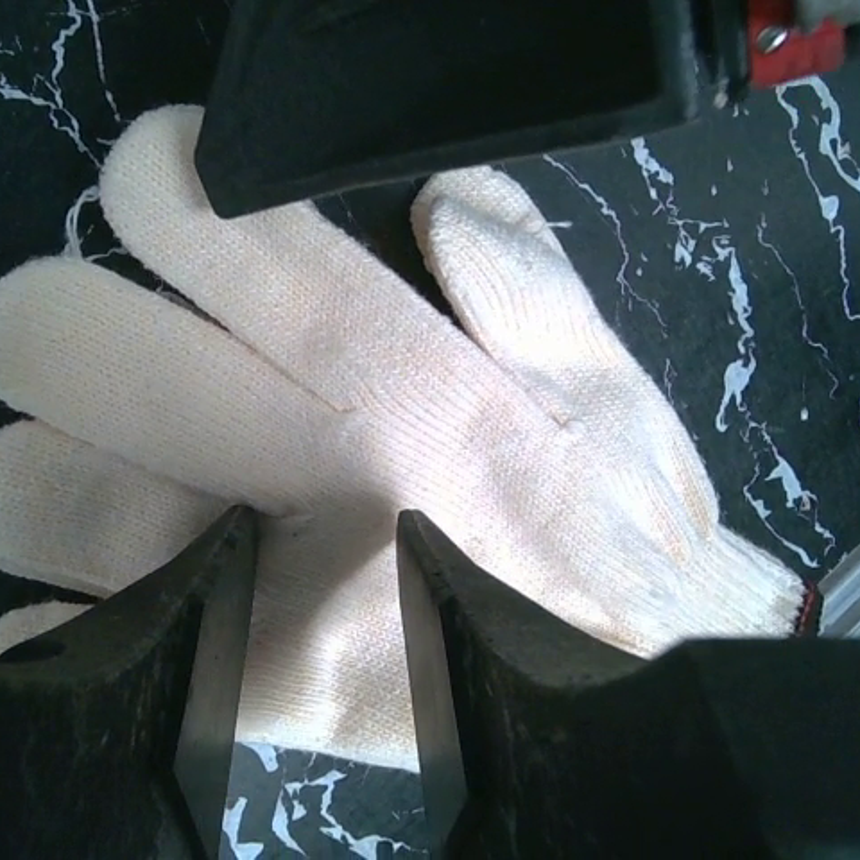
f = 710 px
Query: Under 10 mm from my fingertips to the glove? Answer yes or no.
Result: No.
